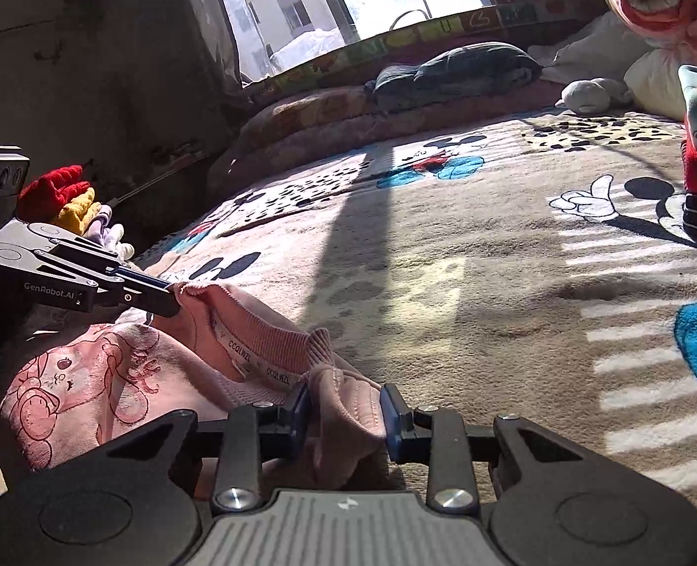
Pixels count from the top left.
State how much farther from the camera the point at column 159, row 79 is than the point at column 453, row 24. 503 millimetres
Depth of the point at column 423, row 248 from the viewer? 334 millimetres
Depth to the point at column 259, row 369, please. 171 millimetres
closest to cam between the point at column 326, row 184 and the point at column 225, row 338? the point at column 225, row 338
